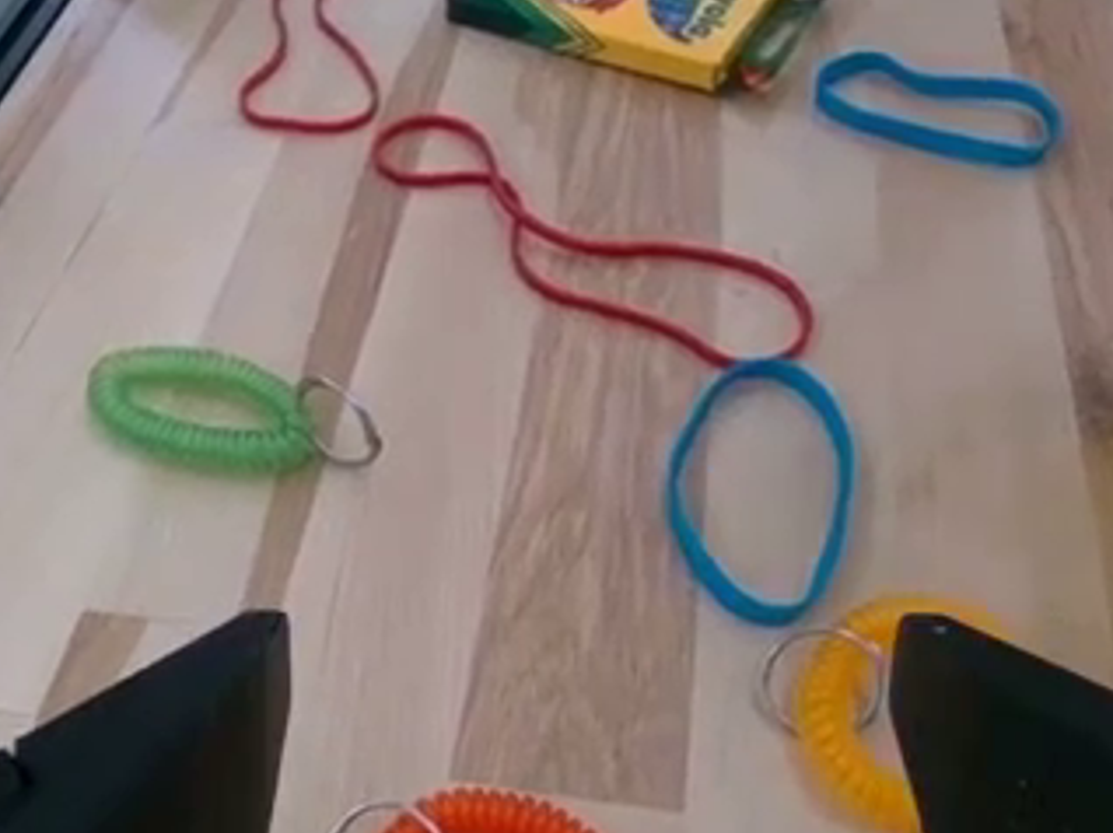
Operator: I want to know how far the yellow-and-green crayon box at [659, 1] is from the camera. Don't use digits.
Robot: three hundred sixty-five millimetres
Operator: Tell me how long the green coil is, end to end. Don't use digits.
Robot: fifty-seven millimetres
